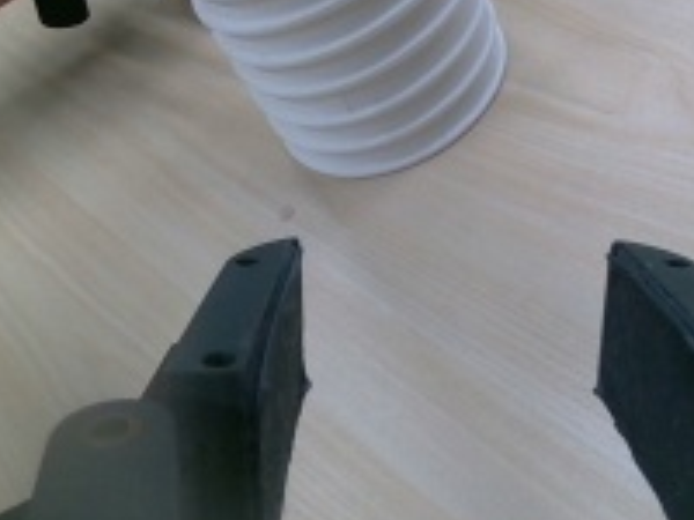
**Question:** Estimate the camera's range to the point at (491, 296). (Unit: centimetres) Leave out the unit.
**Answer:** 20.8

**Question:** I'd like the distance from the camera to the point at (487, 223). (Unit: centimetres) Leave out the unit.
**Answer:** 22.3

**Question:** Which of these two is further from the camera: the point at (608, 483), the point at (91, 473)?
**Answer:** point at (608, 483)

